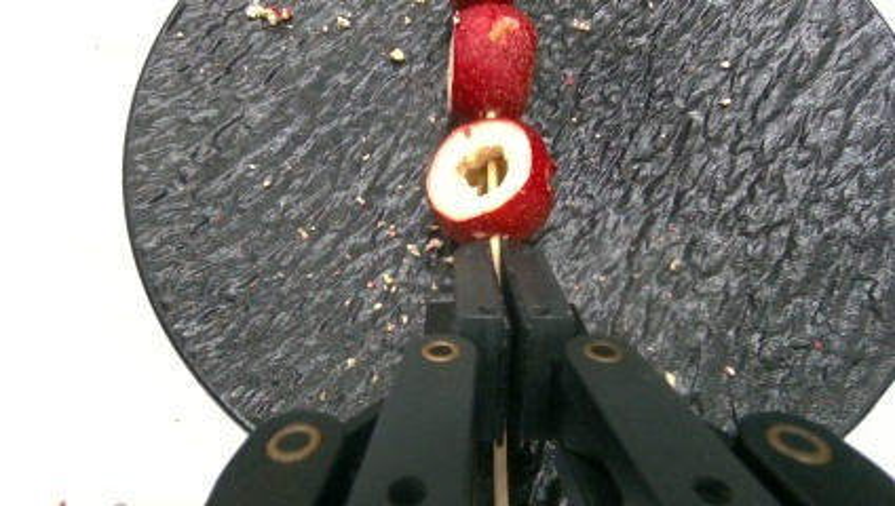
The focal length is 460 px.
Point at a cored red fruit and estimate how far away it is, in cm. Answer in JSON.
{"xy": [480, 211], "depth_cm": 9.6}
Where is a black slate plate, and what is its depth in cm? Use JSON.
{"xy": [716, 237], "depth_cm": 11.9}
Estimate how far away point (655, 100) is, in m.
0.136
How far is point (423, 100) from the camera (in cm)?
13.7
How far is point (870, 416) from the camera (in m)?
0.114
